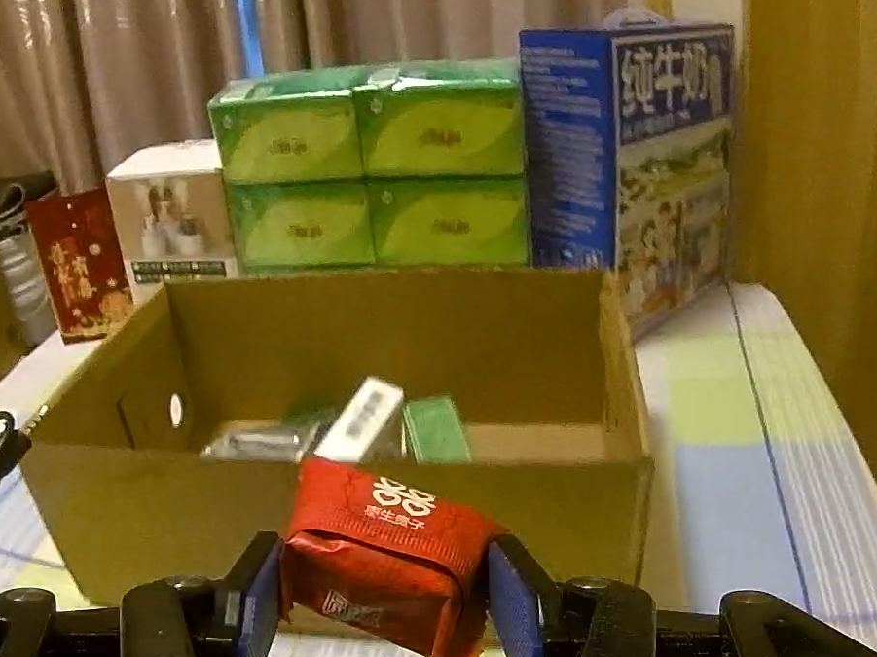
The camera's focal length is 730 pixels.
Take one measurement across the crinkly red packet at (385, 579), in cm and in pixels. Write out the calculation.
Actual size ≈ 2.9 cm
Endpoints: (366, 631), (420, 491)
Size in pixels = √((420 − 366)² + (631 − 491)²) = 150 px
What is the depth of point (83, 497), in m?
0.369
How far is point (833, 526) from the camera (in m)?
0.403
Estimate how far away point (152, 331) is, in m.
0.512
